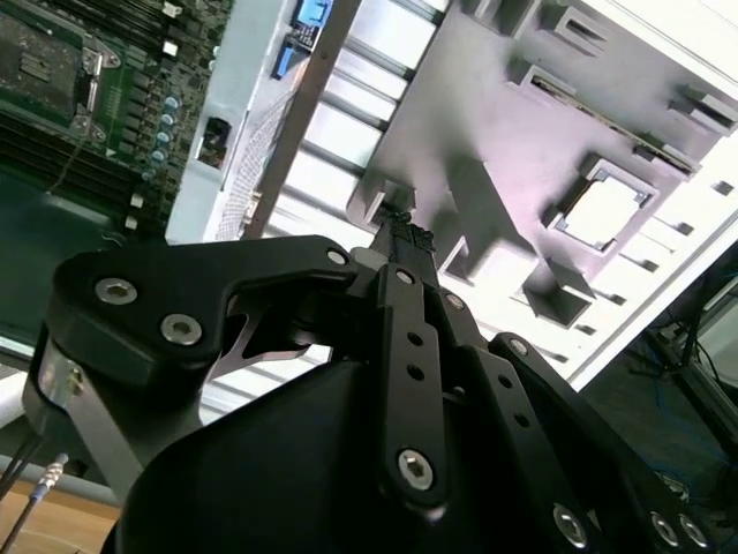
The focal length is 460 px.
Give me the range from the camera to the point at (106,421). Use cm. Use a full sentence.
The point at (106,421) lies at roughly 6.7 centimeters from the camera.

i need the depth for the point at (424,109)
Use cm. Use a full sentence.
Relative to the camera, the point at (424,109) sits at a depth of 32.7 centimeters.

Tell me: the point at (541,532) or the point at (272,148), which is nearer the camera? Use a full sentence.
From the camera's viewpoint, the closer of the point at (541,532) and the point at (272,148) is the point at (541,532).

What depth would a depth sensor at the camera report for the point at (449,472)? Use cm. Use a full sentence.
From the lens, the point at (449,472) is about 6.8 centimeters away.

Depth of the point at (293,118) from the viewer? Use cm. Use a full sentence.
The camera is separated from the point at (293,118) by 32.2 centimeters.

